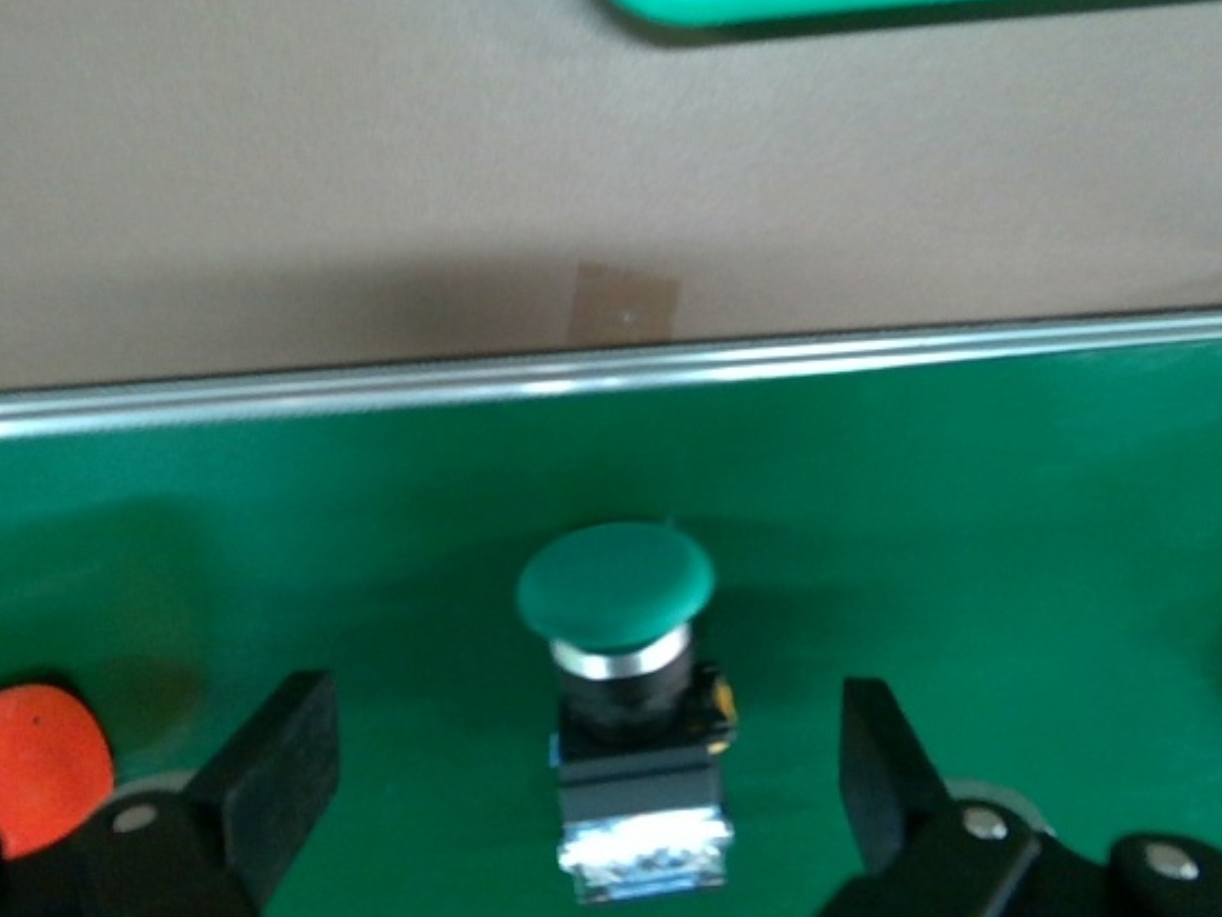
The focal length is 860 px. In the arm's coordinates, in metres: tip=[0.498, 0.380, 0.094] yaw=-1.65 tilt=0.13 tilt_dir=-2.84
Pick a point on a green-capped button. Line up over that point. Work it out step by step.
Green-capped button: pixel (615, 584)
Going straight down, the gripper lands at: (596, 682)
Offset right in the image ~ 0.005 m
Offset up in the image ~ 0.015 m
Image right, in the arm's axes = (cos(yaw), sin(yaw)) = (cos(-1.65), sin(-1.65)) = (-0.079, -0.997)
Image up, in the arm's axes = (-sin(yaw), cos(yaw)) = (0.997, -0.079)
Move = offset right * image right + offset up * image up = 0.005 * (-0.079, -0.997) + 0.015 * (0.997, -0.079) = (0.015, -0.006) m
New position = tip + move = (0.498, 0.380) + (0.015, -0.006) = (0.513, 0.374) m
Distance to move = sqrt(0.015**2 + (-0.006)**2) = 0.016 m
Already lined up (within 0.02 m)? 0.016 < 0.02, so yes
